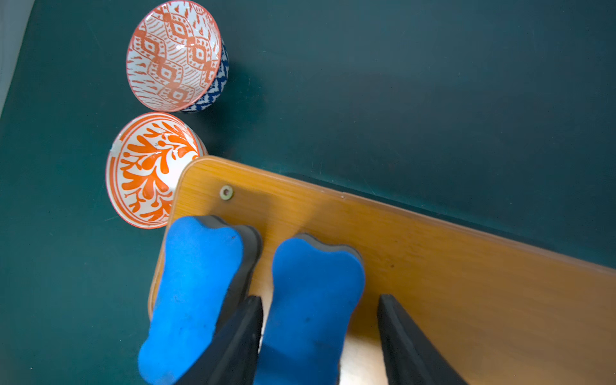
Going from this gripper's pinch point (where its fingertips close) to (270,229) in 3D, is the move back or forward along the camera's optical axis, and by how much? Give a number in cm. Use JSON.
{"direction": "forward", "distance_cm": 1.8}

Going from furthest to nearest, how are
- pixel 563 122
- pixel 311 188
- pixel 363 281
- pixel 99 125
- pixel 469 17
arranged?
1. pixel 99 125
2. pixel 469 17
3. pixel 563 122
4. pixel 311 188
5. pixel 363 281

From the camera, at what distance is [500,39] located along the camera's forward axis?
0.777ft

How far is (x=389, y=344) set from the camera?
0.281 feet

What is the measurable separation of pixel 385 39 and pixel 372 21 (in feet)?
0.093

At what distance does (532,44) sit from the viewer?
0.231 m

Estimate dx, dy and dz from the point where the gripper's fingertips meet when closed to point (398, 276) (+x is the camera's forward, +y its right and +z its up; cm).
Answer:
(0.6, 3.6, 1.3)

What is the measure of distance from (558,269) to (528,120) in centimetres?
20.7

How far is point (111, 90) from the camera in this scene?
32.1 centimetres

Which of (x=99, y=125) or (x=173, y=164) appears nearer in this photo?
(x=173, y=164)

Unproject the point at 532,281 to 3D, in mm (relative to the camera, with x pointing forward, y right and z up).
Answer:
(93, 96, -37)

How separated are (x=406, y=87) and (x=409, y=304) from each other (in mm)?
229

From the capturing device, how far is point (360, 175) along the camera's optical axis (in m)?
0.250

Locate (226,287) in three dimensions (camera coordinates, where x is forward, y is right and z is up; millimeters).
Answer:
(89, -35, -38)

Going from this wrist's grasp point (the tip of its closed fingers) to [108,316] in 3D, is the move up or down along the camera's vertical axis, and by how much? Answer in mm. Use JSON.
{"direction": "down", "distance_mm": 109}

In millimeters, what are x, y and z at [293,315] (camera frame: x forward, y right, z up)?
(84, -7, -46)

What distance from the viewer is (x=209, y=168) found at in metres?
0.119

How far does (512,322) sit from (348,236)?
7.7cm

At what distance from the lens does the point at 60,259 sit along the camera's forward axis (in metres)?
0.314

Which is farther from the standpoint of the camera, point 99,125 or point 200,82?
point 99,125

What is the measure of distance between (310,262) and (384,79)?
24.0 cm

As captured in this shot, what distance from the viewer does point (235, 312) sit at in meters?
0.082

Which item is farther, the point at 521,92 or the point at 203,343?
the point at 521,92

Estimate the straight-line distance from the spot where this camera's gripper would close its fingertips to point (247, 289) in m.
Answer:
0.040

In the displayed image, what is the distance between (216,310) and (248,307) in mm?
16

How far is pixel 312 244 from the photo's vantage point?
9.0 cm

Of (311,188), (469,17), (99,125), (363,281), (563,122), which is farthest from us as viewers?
(99,125)
